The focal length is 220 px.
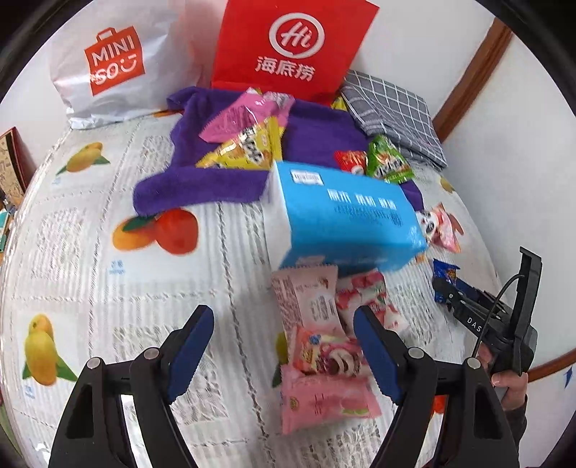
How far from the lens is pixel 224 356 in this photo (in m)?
0.14

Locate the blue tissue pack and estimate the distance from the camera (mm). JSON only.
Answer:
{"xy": [346, 216], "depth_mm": 165}

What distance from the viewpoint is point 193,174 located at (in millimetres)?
177

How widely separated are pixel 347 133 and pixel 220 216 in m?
0.29

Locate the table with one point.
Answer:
(90, 216)

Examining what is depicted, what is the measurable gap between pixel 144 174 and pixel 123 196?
3.7 centimetres

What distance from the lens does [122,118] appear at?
23.3cm

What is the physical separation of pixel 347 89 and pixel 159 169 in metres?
0.37

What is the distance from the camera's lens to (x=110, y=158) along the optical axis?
0.20 metres

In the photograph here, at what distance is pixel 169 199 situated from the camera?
18.2 cm

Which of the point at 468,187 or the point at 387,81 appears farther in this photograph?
the point at 468,187

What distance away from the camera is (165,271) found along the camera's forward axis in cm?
16.0

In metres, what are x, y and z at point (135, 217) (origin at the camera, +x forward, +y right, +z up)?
(0.173, -0.140, 0.030)

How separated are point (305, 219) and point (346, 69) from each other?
0.33 metres

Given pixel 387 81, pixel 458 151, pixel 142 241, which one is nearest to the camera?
pixel 142 241

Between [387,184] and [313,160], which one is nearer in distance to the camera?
[387,184]

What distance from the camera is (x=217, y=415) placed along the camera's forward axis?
0.388 feet

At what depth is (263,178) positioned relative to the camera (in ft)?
0.66

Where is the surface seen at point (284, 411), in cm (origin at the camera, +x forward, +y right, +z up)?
(12.3, 0.0, -11.2)
